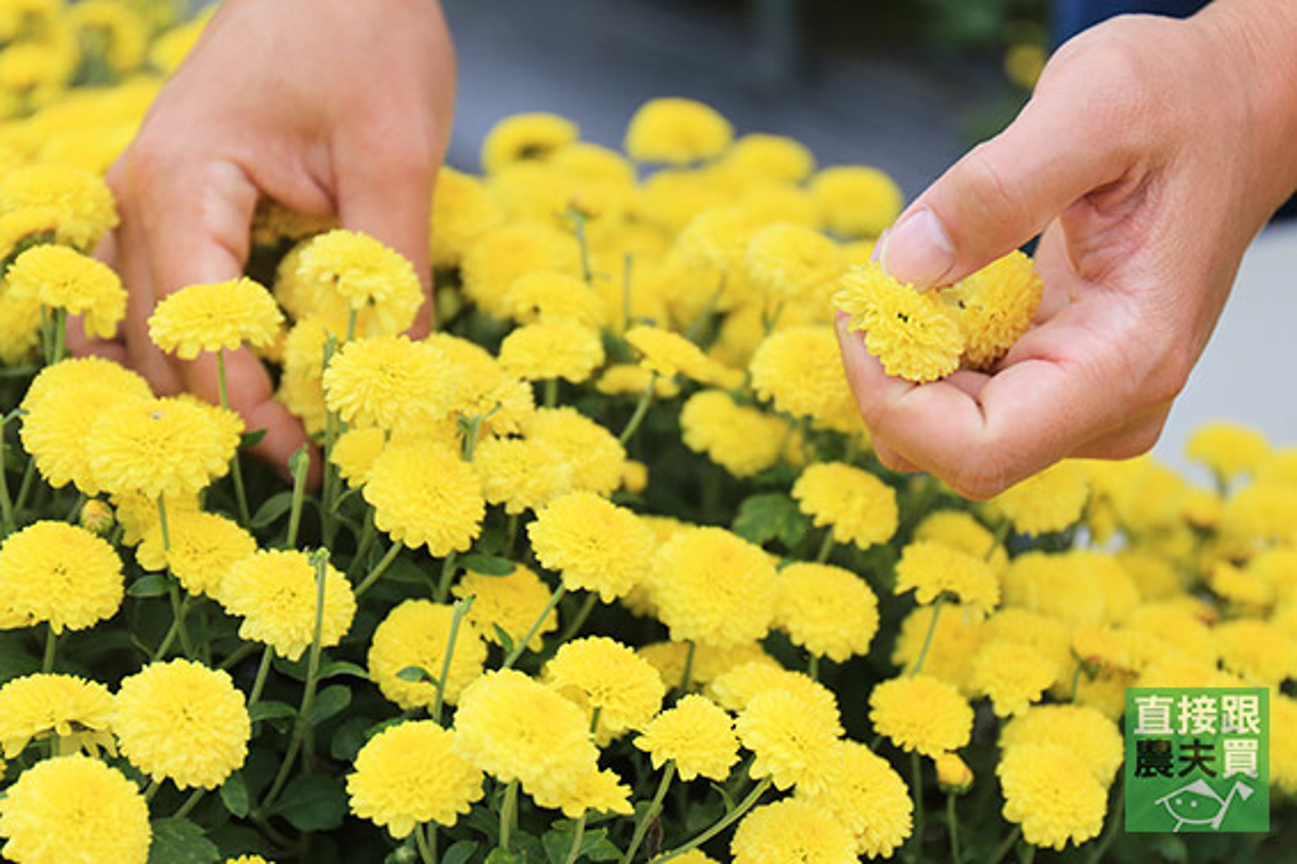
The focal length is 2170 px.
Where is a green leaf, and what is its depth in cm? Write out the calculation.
Pixel: (771, 519)
Endpoints: (736, 516), (810, 525)
Span in pixels = sqrt((810 - 736)^2 + (525 - 516)^2) = 75 px
Actual span: about 2.0 cm
Distance from the camera = focal length * actual span / span in pixels = 2170 * 2.0 / 75 = 57.9 cm
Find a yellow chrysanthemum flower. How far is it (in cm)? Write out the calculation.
Pixel: (159, 448)
Endpoints: (88, 450), (237, 445)
Span in pixels = sqrt((237 - 88)^2 + (450 - 445)^2) = 149 px
Actual span: about 3.4 cm
Distance from the camera = focal length * actual span / span in pixels = 2170 * 3.4 / 149 = 49.5 cm
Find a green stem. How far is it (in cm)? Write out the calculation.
Pixel: (305, 693)
Endpoints: (266, 810), (326, 551)
Span in pixels = sqrt((326 - 266)^2 + (810 - 551)^2) = 266 px
Actual span: about 6.3 cm
Distance from the camera = focal length * actual span / span in pixels = 2170 * 6.3 / 266 = 51.4 cm
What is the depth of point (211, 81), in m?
0.62
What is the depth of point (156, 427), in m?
0.50
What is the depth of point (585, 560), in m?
0.51
